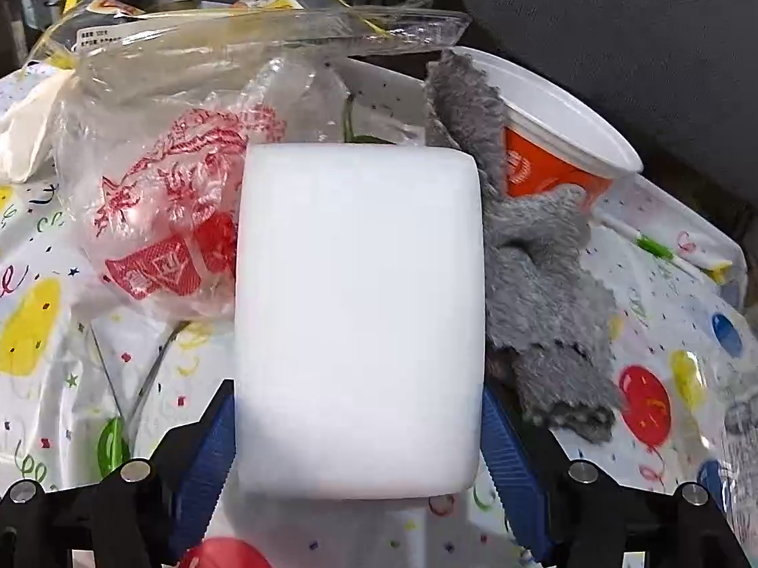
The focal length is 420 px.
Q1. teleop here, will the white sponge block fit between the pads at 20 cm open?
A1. yes

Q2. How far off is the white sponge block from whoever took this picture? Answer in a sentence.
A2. I'd say 10.7 cm.

